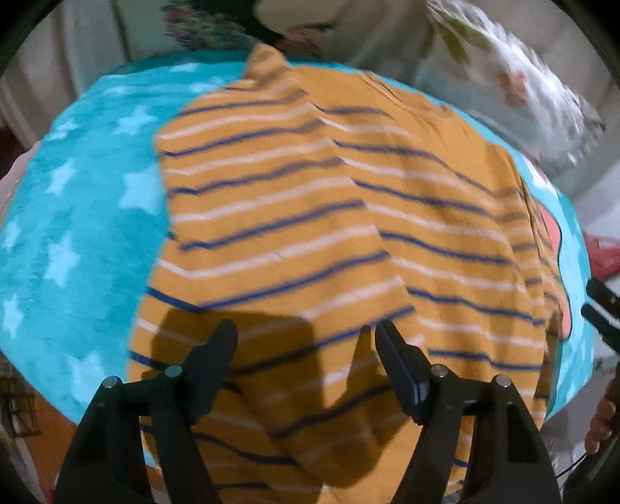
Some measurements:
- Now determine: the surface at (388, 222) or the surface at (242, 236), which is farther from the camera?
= surface at (388, 222)
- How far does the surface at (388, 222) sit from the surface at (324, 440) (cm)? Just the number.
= 15.7
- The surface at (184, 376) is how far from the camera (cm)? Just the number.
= 6.9
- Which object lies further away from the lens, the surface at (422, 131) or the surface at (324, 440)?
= surface at (422, 131)
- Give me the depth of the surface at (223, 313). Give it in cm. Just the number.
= 13.3
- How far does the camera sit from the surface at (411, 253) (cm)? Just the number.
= 16.9
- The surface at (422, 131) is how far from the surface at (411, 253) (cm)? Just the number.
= 16.5
